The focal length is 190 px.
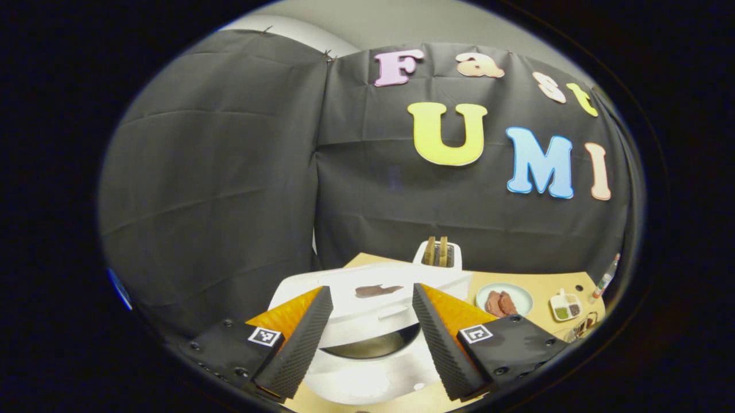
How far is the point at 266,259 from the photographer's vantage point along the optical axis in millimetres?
750

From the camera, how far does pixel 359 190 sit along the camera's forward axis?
86.0cm

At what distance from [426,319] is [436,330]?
24mm

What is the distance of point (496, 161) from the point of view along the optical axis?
572 millimetres

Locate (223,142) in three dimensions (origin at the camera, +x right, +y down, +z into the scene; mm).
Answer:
(-570, -298, 508)

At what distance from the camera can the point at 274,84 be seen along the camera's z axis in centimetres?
61.6

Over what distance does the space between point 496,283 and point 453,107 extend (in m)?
0.808

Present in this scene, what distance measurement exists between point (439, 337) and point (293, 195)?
91.5 centimetres

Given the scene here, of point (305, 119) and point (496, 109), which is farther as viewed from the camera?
point (305, 119)

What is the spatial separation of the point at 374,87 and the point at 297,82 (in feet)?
1.413

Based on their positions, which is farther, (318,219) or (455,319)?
(318,219)

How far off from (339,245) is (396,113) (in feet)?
2.703

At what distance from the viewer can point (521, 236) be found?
0.552m

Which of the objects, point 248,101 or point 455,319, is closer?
point 455,319

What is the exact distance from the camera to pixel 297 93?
751 mm

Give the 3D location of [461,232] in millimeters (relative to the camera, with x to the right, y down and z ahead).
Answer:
(395, 109, 691)

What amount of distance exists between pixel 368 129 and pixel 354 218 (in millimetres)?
500

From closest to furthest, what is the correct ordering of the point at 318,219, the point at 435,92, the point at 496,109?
the point at 496,109, the point at 435,92, the point at 318,219

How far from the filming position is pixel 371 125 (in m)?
0.791

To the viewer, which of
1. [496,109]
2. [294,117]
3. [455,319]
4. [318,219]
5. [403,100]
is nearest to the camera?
[455,319]

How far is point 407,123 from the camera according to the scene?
711 mm

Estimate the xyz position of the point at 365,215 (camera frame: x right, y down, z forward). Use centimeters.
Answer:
(-1.1, 3.7, 87.1)

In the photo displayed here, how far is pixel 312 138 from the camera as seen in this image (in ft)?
3.009
